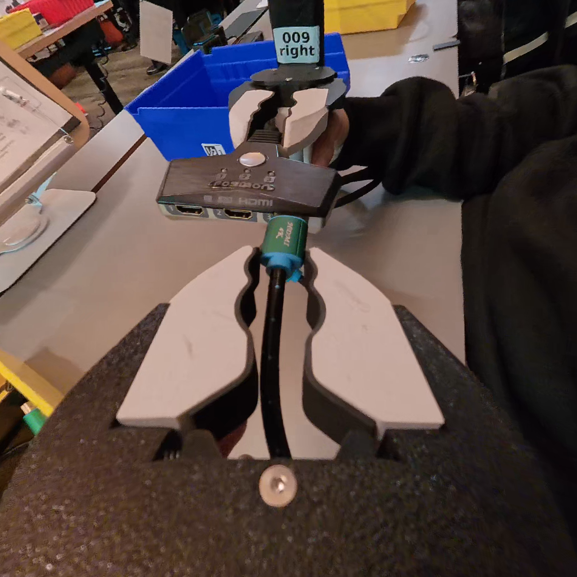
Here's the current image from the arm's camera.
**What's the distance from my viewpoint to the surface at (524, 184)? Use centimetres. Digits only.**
26.1

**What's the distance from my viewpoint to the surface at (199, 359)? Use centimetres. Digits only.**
7.6

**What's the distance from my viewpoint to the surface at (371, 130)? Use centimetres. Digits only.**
30.6

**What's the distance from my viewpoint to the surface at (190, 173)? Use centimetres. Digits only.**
16.0

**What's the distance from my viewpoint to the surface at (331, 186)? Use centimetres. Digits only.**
15.5

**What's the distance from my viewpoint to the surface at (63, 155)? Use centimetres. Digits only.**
43.2

